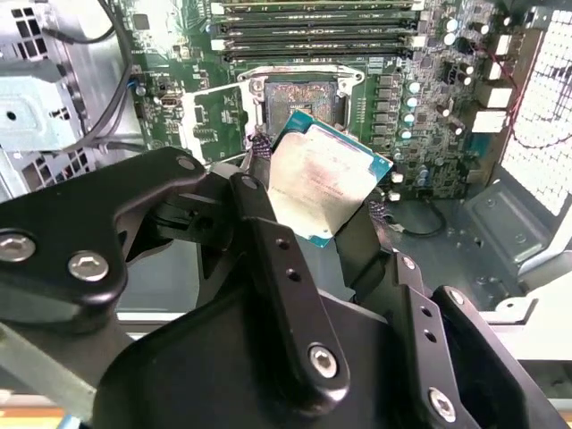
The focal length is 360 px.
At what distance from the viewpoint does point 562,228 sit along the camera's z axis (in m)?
0.209

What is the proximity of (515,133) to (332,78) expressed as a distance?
146 millimetres

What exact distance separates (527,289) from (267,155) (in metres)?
0.192

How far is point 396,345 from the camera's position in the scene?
8.3cm

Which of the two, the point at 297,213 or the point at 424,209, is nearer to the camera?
the point at 297,213

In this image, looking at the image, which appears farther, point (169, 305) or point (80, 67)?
point (80, 67)

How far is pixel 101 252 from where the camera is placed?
0.213ft

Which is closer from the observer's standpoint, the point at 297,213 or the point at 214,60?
the point at 297,213

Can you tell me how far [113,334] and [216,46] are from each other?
24.4 cm

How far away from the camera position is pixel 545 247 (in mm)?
217

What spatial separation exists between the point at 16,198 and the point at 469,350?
113 mm

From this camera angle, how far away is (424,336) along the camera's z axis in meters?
0.083

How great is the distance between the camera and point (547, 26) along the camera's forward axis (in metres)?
0.232

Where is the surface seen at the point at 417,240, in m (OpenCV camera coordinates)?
(0.114, 0.024, 0.303)

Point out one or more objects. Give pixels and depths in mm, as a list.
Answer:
- cpu (323, 183): 144 mm

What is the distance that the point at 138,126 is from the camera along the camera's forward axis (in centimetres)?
33.0

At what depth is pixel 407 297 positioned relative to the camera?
0.096 m

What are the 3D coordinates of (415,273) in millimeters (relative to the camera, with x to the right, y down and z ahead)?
(43, 20, 116)
